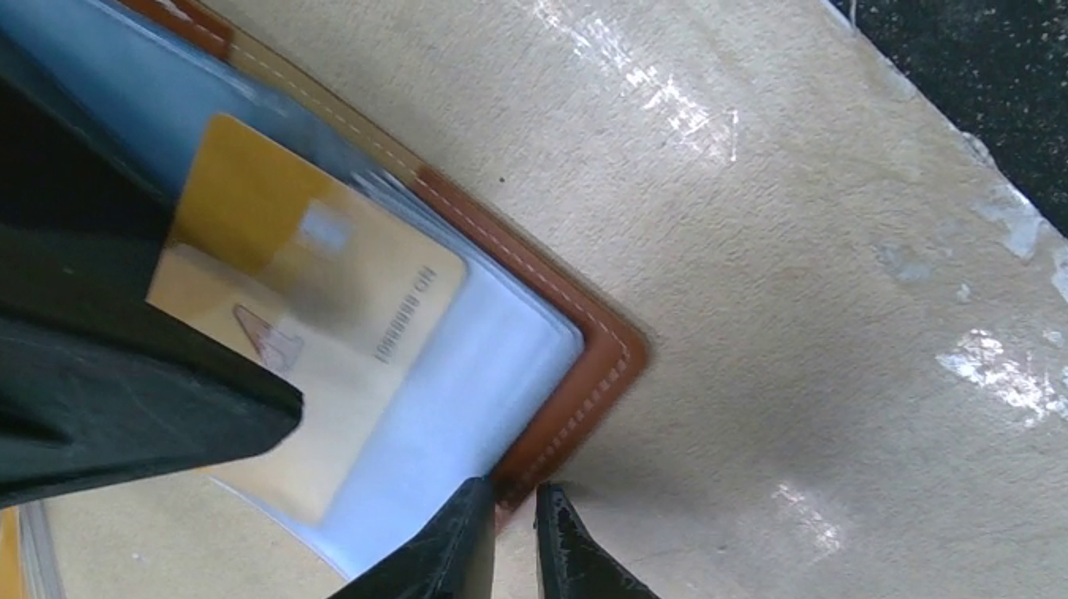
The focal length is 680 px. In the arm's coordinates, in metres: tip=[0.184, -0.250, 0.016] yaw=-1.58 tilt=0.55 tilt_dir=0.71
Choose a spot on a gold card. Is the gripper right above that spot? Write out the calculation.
Gold card: at (299, 275)
Going straight down, the gripper lands at: (528, 477)
Error right in the picture ≈ -0.047 m
Error up in the picture ≈ 0.045 m
Picture right, in the arm's axes = (cos(yaw), sin(yaw)) = (cos(-1.58), sin(-1.58)) = (-0.009, -1.000)
Picture up, in the arm's axes = (-sin(yaw), cos(yaw)) = (1.000, -0.009)
Move = error right · picture right + error up · picture up = -0.047 · (-0.009, -1.000) + 0.045 · (1.000, -0.009) = (0.045, 0.047) m
Goal = tip + move = (0.184, -0.250) + (0.045, 0.047) = (0.229, -0.203) m
Distance to move = √(0.045² + 0.047²) = 0.065 m
Lined up (within 0.02 m)? 0.065 ≥ 0.02, so no
